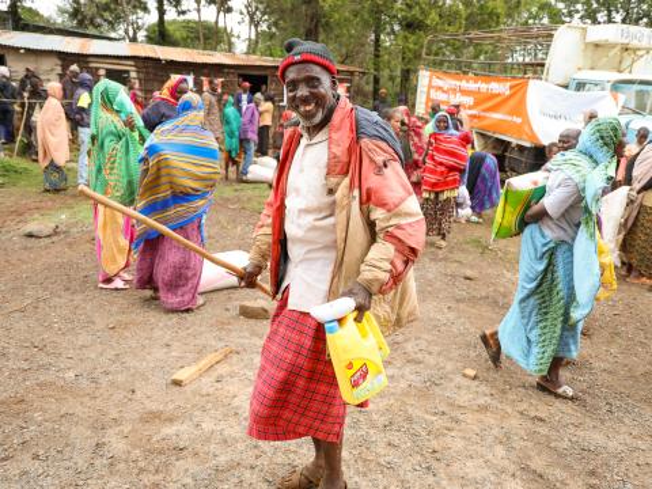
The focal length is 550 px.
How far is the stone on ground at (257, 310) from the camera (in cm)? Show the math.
Edges: (238, 309), (272, 309)
Real size: about 26.9 cm
Size in pixels = 272 - 238 = 34 px
Distance from the camera = focal length * real size / size in pixels = 550 * 26.9 / 34 = 435.1 cm
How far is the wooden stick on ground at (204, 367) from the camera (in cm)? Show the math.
Edges: (171, 384), (233, 348)
Real size: about 44.0 cm
Size in pixels = sqrt((233 - 171)^2 + (384 - 348)^2) = 72 px
Distance from the camera = focal length * real size / size in pixels = 550 * 44.0 / 72 = 336.1 cm
